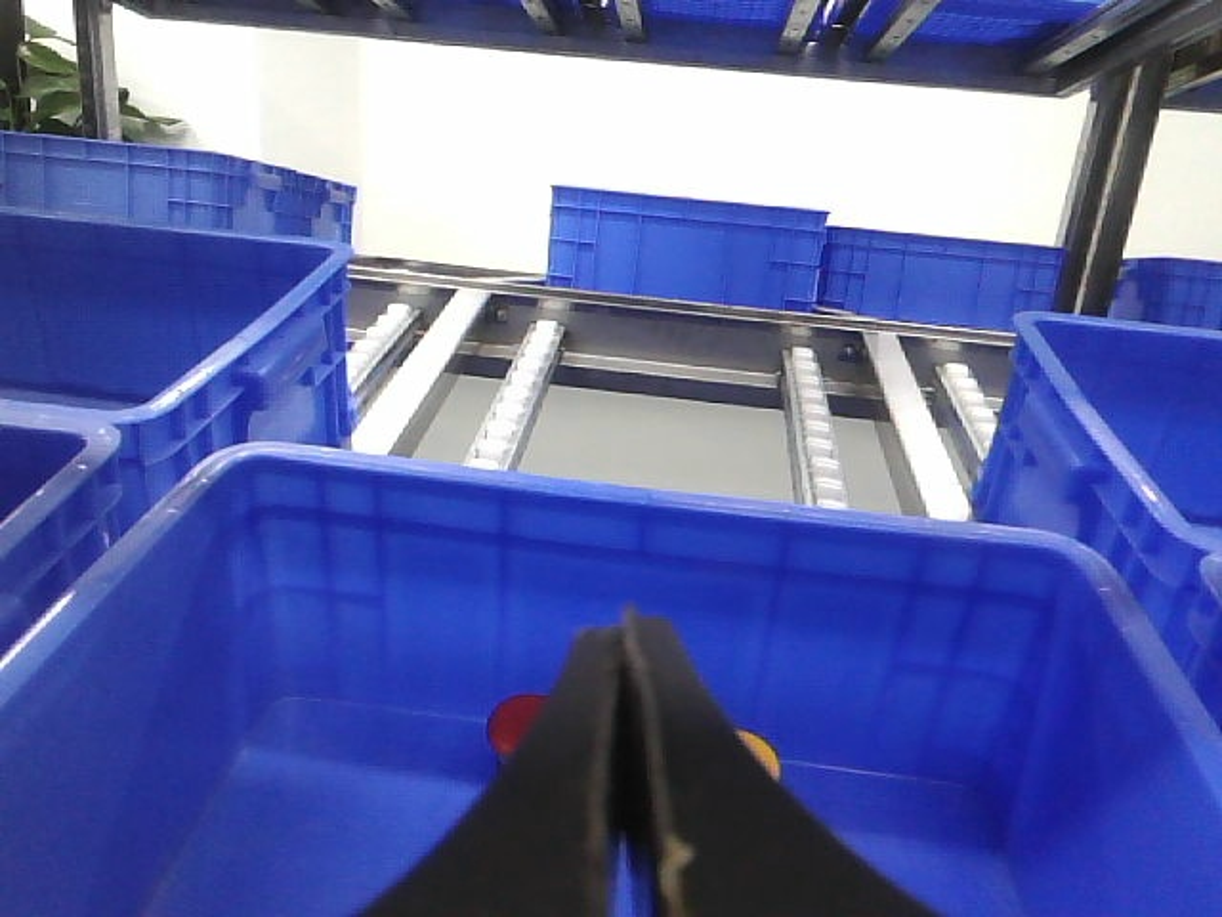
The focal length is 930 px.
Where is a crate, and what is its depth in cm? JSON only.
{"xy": [617, 243], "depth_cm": 137.1}
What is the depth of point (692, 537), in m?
0.451
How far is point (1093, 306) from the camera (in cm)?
164.2
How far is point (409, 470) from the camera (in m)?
0.453
